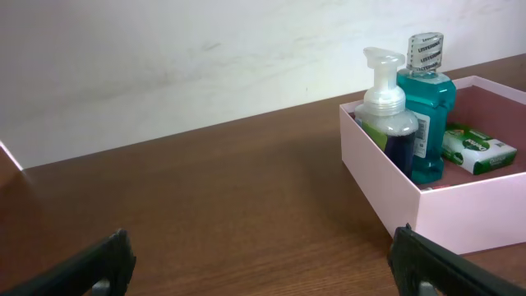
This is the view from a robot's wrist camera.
> Which way is the container near (386, 193) from the gripper, left or right? Tell me briefly. Don't guess: give "absent" if it isn't shown.
To center on the container near (386, 193), the arm must translate right.
